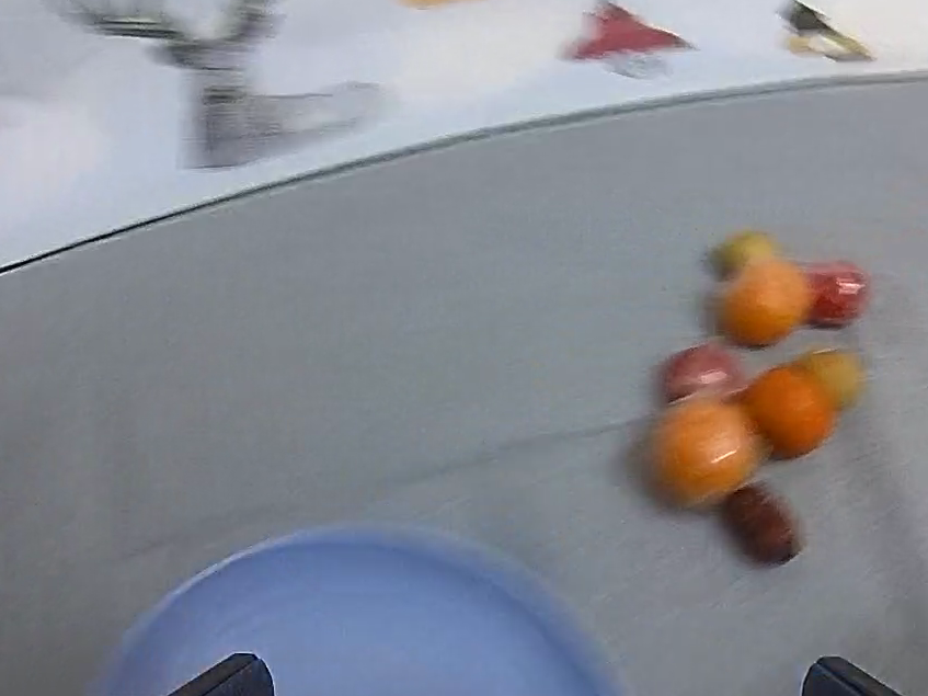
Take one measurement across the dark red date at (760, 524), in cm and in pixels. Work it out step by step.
True size: about 3.5 cm
Opposite edges: (734, 493), (790, 560)
Size in pixels = sqrt((790 - 734)^2 + (560 - 493)^2) = 87 px
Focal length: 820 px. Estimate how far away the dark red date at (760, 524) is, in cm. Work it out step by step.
Depth = focal length * true size / size in pixels = 820 * 3.5 / 87 = 33.0 cm
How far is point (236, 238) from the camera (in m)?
0.417
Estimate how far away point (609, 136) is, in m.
0.451
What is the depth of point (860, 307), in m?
0.366
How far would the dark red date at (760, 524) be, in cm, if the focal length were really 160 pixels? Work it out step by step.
Depth = focal length * true size / size in pixels = 160 * 3.5 / 87 = 6.4 cm
